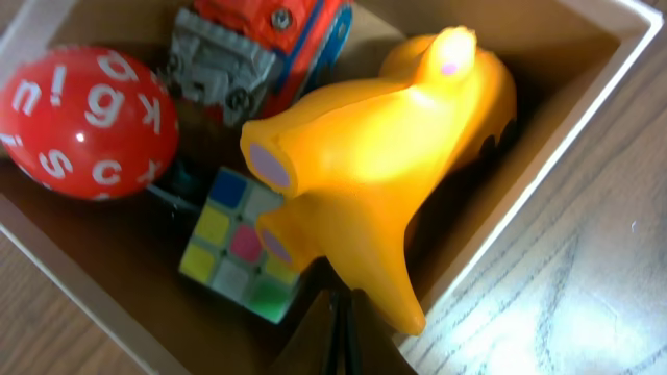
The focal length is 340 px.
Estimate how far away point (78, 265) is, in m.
0.133
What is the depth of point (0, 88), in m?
0.135
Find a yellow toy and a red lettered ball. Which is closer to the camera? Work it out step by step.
Yellow toy: pixel (355, 154), depth ~ 9.9 cm
Red lettered ball: pixel (89, 125), depth ~ 12.1 cm
Comparison: 9.9 < 12.1
Closer to the camera: yellow toy
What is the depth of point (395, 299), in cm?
10.1
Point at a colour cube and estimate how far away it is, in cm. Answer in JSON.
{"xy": [227, 264], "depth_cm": 15.6}
